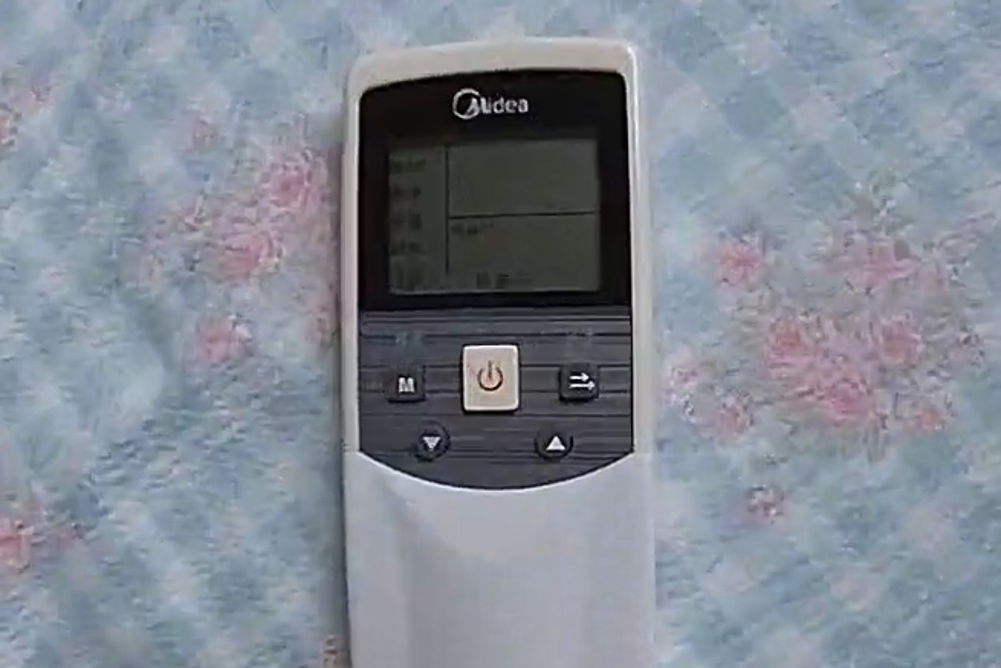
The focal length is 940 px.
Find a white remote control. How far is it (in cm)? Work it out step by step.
Pixel: (495, 251)
Edges: (344, 456), (652, 451)
Apparent span = √((652 - 344)² + (456 - 451)²) = 308 px
Real span ≈ 5.5 cm
Distance from the camera = focal length × real span / apparent span = 940 × 5.5 / 308 = 16.8 cm
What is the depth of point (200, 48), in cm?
18.6
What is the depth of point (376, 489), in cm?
16.9
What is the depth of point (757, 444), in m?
0.173
